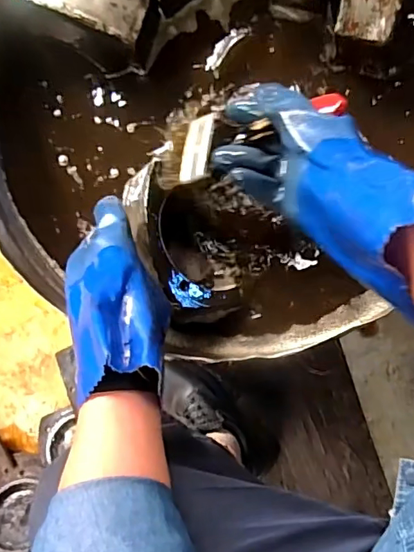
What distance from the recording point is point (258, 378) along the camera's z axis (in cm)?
85.5

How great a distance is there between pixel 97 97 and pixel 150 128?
0.249ft

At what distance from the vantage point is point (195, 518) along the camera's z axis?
39.0 centimetres

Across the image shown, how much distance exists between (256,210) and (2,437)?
74.9 cm

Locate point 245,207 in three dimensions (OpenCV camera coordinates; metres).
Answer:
(0.047, -0.073, 0.571)

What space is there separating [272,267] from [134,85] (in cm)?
27.2

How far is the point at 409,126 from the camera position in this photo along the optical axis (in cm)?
54.1

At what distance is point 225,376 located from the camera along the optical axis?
90.0 cm

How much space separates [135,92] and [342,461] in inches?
25.54

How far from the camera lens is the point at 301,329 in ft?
1.79

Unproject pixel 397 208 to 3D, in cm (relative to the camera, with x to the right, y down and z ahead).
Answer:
(11.4, -3.9, 28.9)

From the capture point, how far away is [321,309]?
543 mm

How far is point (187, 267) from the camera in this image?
568 millimetres

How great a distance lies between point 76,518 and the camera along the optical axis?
332 mm

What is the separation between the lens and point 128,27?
569mm

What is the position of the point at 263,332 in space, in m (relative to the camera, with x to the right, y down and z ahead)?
(0.067, 0.067, 0.559)
